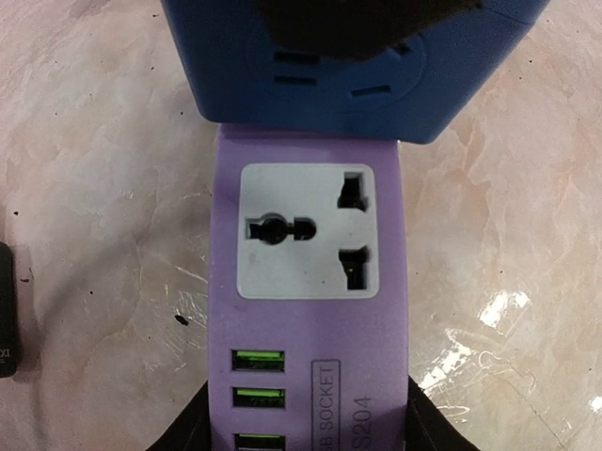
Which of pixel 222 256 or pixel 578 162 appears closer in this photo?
pixel 222 256

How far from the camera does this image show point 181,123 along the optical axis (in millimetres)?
120

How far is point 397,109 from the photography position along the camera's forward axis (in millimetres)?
67

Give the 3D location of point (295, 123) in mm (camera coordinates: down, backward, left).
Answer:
(-24, -75, 1)

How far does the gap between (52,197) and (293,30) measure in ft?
0.424

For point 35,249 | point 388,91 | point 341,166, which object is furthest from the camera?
point 35,249

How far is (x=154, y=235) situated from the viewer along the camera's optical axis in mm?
111

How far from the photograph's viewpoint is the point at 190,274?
0.108 m

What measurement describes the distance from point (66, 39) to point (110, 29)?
33 mm

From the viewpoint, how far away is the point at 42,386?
0.097m

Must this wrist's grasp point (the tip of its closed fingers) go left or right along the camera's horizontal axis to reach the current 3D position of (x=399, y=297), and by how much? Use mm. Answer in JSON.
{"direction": "right", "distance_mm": 22}

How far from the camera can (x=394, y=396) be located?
7.0cm

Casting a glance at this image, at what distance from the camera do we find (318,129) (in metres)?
0.077

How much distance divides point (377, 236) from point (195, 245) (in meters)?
0.063

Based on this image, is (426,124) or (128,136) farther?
(128,136)

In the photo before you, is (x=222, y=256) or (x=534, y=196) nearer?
(x=222, y=256)

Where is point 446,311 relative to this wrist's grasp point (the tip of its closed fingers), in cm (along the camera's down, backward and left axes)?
(-2.1, -1.0, -4.8)

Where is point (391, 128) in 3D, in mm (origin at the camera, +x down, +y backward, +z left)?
(-23, -74, -21)

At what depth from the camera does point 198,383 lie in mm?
100

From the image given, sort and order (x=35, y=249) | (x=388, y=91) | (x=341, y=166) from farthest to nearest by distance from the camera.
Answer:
(x=35, y=249), (x=341, y=166), (x=388, y=91)

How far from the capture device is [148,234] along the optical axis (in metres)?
0.111

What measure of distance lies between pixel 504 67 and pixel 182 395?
0.642 ft

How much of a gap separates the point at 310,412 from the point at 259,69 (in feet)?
0.245

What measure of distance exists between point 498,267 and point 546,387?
57 mm

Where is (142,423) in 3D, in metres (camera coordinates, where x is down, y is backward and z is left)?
(0.071, -0.096, 0.058)

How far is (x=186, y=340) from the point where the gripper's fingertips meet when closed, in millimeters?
43

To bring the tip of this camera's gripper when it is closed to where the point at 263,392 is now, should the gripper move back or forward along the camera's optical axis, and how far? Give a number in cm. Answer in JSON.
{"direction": "back", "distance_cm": 2.2}
